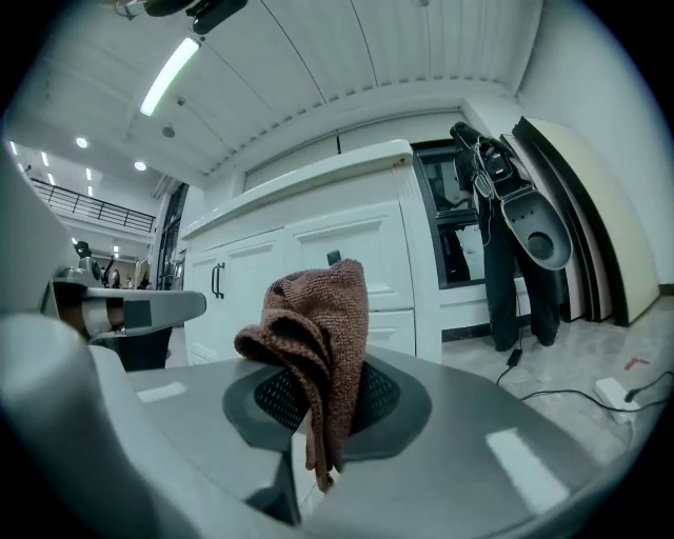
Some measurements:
Not the pixel distance, the real one: how far is the spot at pixel <293, 258> from the spot at pixel <237, 275> in feet?
0.7 feet.
Quick one: depth of the spot at pixel <288, 145> in feet?
6.8 feet.
which is deeper the spot at pixel <237, 275> or the spot at pixel <213, 179>
The spot at pixel <213, 179>.
Depth estimate for the spot at pixel <293, 258>, please. (Unit: feet)
1.3 feet.
I'd like the distance from the camera to the spot at pixel <419, 305>. (Unit: feet)
0.9 feet.
